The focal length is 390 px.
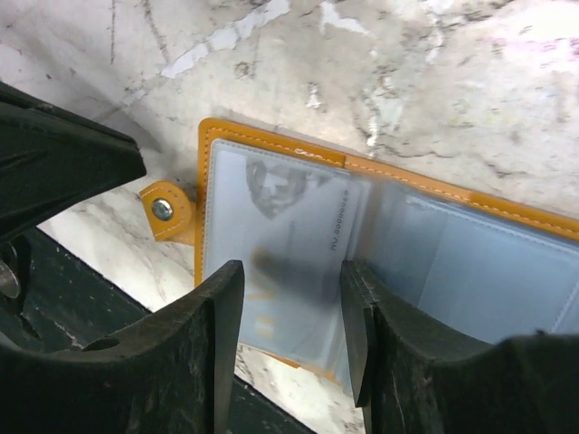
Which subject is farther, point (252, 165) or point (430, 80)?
point (252, 165)

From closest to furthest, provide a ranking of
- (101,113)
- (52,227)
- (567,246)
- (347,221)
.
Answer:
(567,246) < (347,221) < (101,113) < (52,227)

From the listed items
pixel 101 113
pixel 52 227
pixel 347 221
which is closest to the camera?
pixel 347 221

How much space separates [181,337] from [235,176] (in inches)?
3.20

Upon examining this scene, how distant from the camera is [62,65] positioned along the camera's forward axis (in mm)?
190

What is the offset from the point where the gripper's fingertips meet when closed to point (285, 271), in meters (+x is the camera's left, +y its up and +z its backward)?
(0.003, -0.002, -0.008)

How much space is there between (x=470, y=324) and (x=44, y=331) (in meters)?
0.29

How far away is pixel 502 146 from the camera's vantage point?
11.4 centimetres

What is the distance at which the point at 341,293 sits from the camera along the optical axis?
151mm

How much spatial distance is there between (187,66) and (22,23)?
0.324 ft

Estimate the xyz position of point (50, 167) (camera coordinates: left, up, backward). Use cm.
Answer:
(8.3, 1.7, -13.9)

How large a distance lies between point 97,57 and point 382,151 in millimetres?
134

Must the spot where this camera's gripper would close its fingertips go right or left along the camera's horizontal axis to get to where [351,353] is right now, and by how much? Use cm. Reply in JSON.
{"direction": "right", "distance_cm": 2.0}

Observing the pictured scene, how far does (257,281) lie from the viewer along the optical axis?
0.536ft

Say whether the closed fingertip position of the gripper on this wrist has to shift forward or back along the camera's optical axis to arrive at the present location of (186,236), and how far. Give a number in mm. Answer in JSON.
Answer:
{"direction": "forward", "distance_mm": 23}

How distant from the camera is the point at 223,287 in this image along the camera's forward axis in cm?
11.7

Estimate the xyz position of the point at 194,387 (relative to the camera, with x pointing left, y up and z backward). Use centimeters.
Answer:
(2.1, -3.8, -8.7)

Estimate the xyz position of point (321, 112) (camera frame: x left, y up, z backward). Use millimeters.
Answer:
(-11, 37, -138)

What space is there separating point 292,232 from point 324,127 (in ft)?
0.13

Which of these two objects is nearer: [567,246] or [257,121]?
[567,246]

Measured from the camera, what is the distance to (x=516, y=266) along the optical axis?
118 millimetres

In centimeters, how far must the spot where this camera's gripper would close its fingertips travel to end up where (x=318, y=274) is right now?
1.1

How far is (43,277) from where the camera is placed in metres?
0.27

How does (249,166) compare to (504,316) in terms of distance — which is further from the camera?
(249,166)

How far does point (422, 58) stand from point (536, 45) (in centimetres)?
3.0

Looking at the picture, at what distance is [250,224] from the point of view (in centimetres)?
15.5

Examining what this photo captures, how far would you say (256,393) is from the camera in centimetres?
20.9
